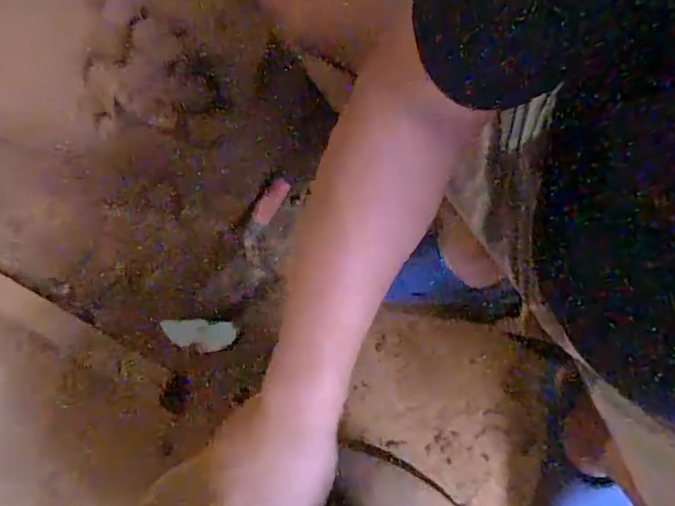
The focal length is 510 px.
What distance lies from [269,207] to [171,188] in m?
0.14

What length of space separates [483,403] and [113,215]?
0.59 metres

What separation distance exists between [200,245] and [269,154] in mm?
170

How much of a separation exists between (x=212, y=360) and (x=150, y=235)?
205 millimetres

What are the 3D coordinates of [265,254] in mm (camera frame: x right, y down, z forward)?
(-110, 1, 745)

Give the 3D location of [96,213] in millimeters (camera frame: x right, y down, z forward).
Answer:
(-355, -58, 713)

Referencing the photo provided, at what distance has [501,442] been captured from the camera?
733mm

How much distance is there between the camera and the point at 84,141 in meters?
0.67

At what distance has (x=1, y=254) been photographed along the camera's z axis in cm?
73.3

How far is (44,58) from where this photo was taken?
623mm

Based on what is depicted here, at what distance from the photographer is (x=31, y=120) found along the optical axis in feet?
2.22

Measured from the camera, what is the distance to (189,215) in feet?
2.40

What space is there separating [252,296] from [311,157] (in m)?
0.22

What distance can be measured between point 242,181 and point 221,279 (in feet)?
0.49

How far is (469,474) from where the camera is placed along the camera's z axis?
2.377 ft

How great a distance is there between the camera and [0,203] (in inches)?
28.31

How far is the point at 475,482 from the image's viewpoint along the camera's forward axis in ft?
2.37

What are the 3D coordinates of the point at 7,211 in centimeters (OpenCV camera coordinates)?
(-49.9, -6.2, 72.1)
